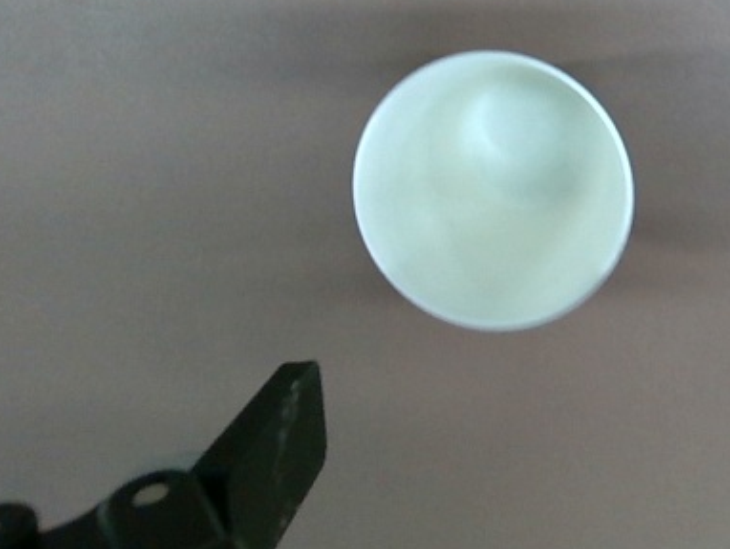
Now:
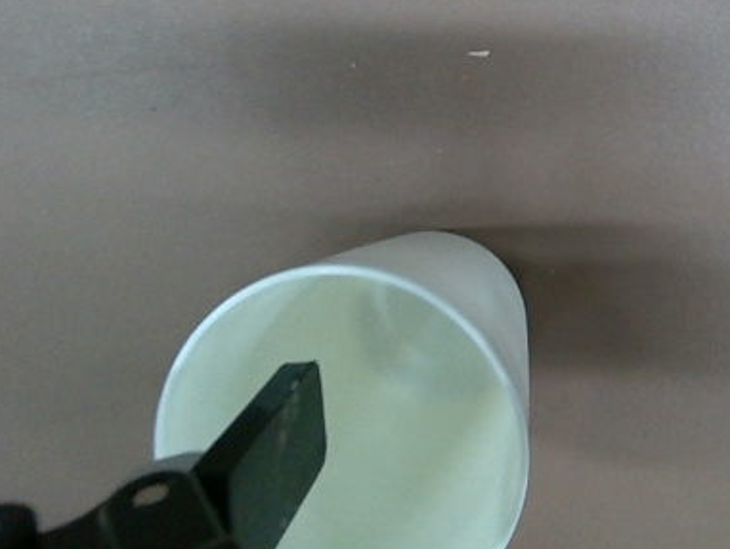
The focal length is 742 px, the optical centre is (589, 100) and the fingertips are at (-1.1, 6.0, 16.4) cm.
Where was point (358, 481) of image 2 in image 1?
[468, 271]
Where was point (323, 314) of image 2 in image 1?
[443, 128]
